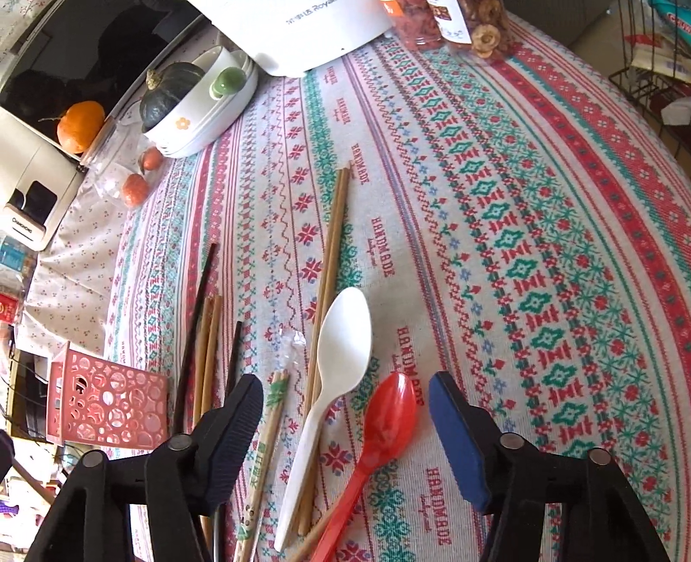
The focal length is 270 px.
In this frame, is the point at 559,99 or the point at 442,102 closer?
the point at 559,99

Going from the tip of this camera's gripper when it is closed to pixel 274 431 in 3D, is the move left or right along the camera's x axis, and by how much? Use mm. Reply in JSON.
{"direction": "left", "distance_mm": 45}

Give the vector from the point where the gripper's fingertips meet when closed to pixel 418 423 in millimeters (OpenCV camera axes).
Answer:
(33, 27, 11)

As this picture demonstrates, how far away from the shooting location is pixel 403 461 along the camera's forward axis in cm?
13.6

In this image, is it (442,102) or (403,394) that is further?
(442,102)

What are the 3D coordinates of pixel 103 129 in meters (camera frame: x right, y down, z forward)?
(-0.349, -0.229, 0.312)

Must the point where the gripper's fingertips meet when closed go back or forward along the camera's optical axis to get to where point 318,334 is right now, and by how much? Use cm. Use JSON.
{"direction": "forward", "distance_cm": 5.0}

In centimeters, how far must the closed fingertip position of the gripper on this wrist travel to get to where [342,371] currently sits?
3.0

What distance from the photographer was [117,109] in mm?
383

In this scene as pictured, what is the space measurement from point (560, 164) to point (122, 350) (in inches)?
17.19

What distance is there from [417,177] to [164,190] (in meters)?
0.354

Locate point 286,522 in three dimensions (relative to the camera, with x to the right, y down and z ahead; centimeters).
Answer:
(-3.5, 13.4, 14.7)

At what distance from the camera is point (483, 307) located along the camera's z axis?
144mm

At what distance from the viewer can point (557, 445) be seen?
10.4 centimetres

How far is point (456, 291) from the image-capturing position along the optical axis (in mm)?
154

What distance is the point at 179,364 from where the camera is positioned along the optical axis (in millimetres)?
242

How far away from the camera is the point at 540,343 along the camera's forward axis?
0.124 metres

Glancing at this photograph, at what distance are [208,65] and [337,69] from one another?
0.173m

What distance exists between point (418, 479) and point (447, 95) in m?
0.248

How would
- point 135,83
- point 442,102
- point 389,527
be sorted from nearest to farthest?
point 389,527, point 442,102, point 135,83

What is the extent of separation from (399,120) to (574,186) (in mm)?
133

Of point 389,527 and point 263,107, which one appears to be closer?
point 389,527

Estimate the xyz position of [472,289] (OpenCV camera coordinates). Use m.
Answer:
(0.062, 0.000, 0.150)

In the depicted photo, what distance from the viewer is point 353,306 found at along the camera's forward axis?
15.8 cm

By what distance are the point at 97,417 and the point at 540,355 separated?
0.936 feet

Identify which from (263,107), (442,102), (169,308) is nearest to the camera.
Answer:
(442,102)

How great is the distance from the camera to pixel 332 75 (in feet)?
0.904
